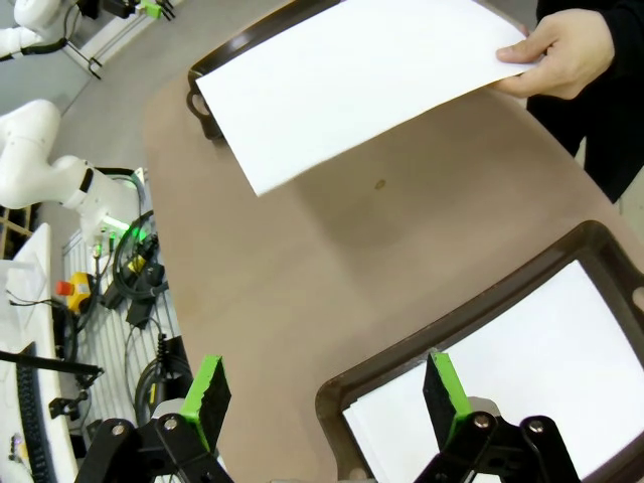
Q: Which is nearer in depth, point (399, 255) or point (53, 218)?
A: point (399, 255)
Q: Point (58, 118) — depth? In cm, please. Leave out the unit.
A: 61.0
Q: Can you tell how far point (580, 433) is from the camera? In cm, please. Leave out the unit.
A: 27.9
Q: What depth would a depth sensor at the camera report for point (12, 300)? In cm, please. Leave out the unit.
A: 87.7
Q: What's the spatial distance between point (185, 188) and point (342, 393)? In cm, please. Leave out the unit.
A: 44.1
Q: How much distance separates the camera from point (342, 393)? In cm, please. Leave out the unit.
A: 38.2
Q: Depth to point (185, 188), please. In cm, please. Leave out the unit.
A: 60.7
